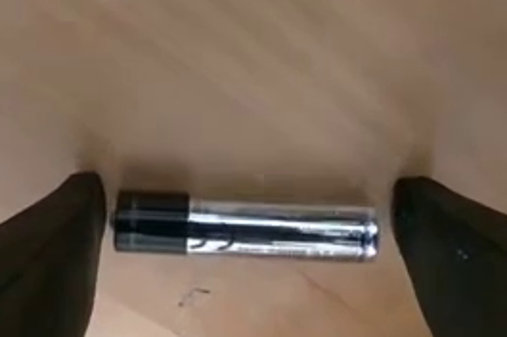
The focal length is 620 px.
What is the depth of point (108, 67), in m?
0.089
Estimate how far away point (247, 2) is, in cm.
8.5
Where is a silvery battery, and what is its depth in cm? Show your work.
Location: (247, 230)
Opposite edges: (111, 220), (379, 231)
Apparent size = sqrt((379 - 111)^2 + (231 - 220)^2) = 268 px
Actual size: about 4.2 cm
Depth = focal length * actual size / apparent size = 620 * 4.2 / 268 = 9.7 cm
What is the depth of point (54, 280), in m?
0.079
